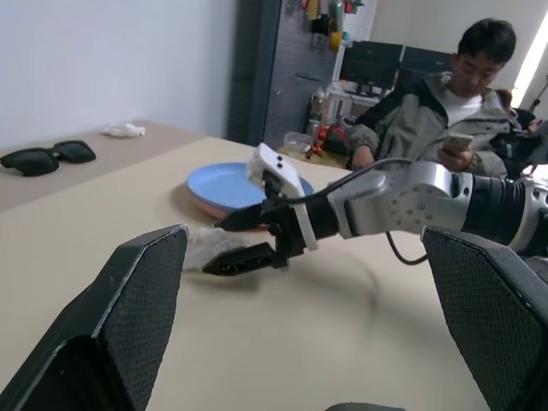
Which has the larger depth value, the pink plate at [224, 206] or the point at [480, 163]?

The point at [480, 163]

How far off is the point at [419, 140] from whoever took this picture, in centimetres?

Approximately 123.1 centimetres

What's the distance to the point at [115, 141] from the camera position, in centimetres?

Approximately 68.4 centimetres

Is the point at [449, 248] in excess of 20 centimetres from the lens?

No

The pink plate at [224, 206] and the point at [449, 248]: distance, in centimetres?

Approximately 34.8 centimetres

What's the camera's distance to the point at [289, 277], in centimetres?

Approximately 36.2 centimetres

